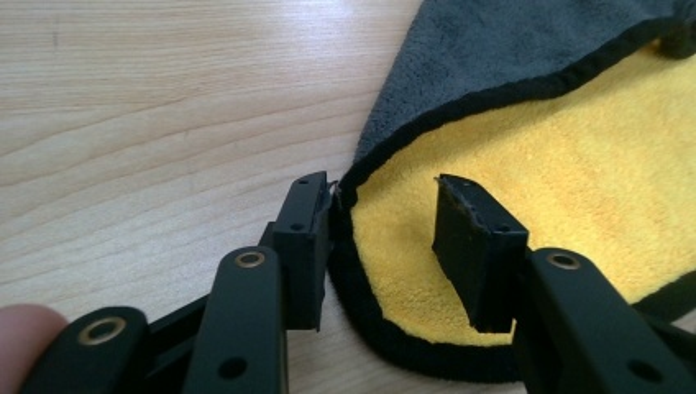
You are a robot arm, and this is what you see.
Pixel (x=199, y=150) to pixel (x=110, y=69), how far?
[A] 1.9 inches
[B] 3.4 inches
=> [A]
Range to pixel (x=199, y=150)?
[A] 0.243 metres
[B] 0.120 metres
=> [B]
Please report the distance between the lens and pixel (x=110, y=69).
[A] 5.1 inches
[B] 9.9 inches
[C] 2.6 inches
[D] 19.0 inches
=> [A]
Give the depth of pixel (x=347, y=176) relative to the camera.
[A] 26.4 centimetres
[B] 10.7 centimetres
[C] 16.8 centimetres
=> [B]
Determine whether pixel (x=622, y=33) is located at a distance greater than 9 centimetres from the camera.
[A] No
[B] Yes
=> [B]
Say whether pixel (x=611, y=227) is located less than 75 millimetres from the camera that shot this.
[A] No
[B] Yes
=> [A]
